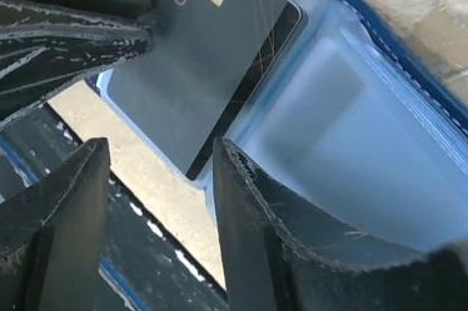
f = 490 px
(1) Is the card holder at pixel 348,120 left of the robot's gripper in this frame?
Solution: no
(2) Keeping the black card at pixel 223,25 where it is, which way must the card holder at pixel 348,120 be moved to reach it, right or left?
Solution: left
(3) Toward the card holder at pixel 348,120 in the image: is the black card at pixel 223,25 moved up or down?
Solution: down
